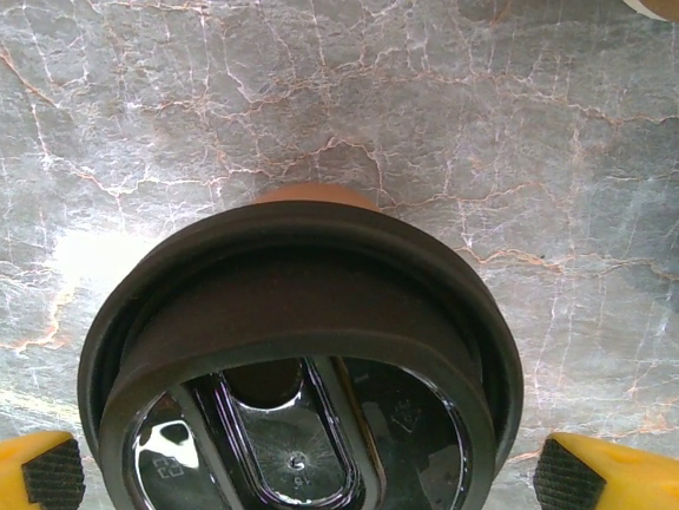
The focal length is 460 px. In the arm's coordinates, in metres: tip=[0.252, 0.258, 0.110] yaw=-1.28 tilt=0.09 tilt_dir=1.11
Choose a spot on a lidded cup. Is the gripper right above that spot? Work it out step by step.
Lidded cup: pixel (302, 390)
Where the gripper would land: (308, 453)
Error right in the picture: about 0.000 m
Error up in the picture: about 0.021 m
Picture right, in the arm's axes = (cos(yaw), sin(yaw)) = (cos(-1.28), sin(-1.28)) = (0.287, -0.958)
Picture up, in the arm's axes = (-sin(yaw), cos(yaw)) = (0.958, 0.287)
Move = error right * picture right + error up * picture up = 0.000 * (0.287, -0.958) + 0.021 * (0.958, 0.287) = (0.020, 0.006) m
Target = tip + move = (0.252, 0.258) + (0.020, 0.006) = (0.272, 0.264) m
Distance to move = sqrt(0.020^2 + 0.006^2) = 0.021 m
Lined up (within 0.02 m)? 0.021 >= 0.02, so no
